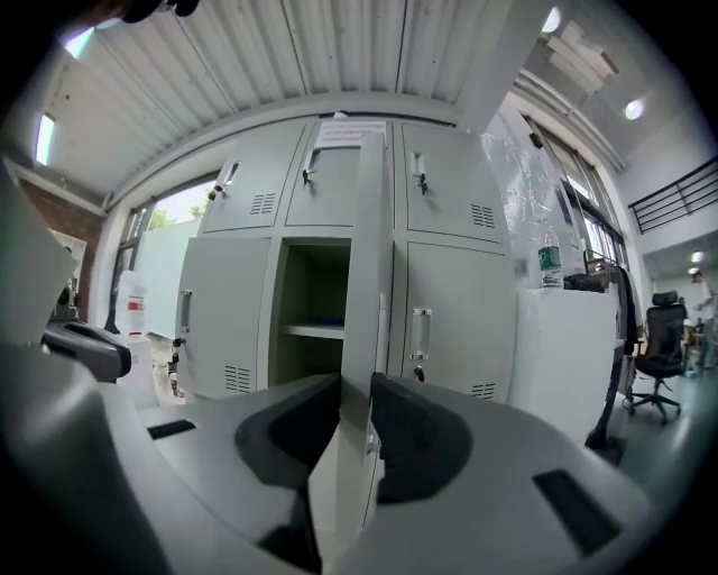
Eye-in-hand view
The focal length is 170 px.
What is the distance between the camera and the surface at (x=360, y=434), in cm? About 10.5 cm.
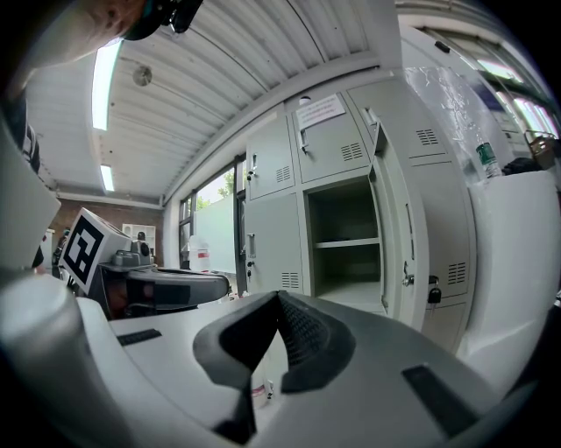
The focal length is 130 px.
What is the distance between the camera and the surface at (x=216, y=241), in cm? About 216.4 cm.
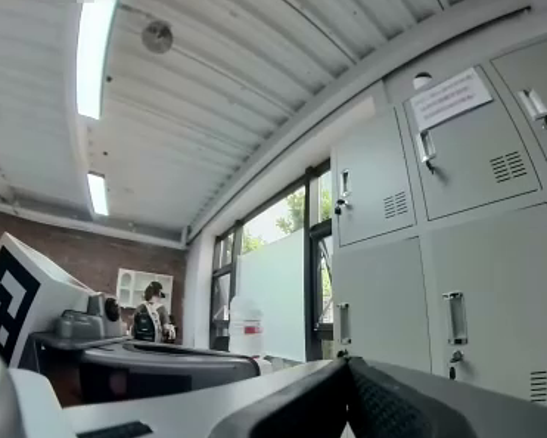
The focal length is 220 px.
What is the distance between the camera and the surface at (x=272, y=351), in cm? About 213.5 cm.
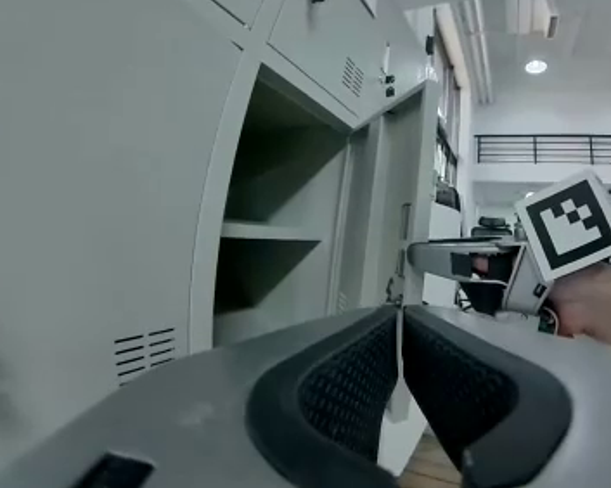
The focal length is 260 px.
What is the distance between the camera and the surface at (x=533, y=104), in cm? About 383.9 cm.
